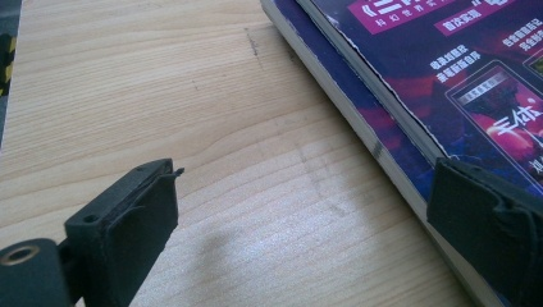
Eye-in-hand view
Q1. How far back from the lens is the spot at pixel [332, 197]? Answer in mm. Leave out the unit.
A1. 131

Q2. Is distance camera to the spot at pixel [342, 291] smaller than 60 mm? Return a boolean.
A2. false

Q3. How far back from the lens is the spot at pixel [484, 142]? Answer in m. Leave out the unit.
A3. 0.108

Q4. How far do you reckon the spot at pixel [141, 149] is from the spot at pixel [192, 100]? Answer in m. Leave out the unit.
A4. 0.040

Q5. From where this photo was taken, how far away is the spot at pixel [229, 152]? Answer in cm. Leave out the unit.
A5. 14.4

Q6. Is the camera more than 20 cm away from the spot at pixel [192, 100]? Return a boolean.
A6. false

